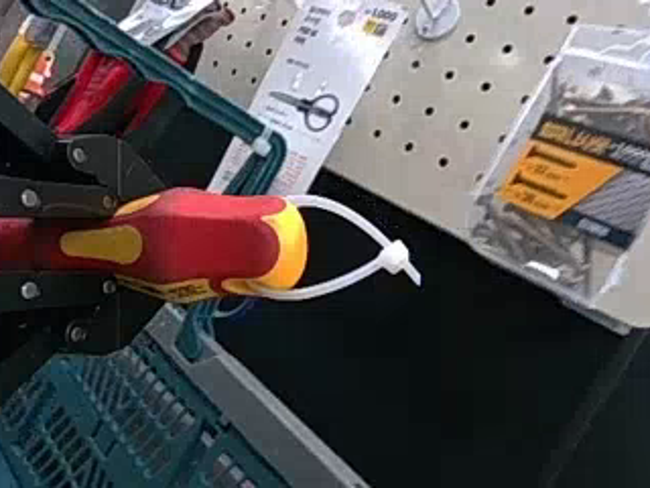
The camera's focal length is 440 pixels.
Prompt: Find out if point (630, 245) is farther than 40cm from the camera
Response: Nope

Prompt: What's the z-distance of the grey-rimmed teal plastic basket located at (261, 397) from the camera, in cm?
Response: 20cm

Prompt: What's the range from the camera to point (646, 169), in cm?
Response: 16cm

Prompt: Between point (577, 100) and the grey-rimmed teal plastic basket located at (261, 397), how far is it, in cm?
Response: 19cm

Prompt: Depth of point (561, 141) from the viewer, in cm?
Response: 18cm

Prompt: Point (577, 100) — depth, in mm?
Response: 180mm

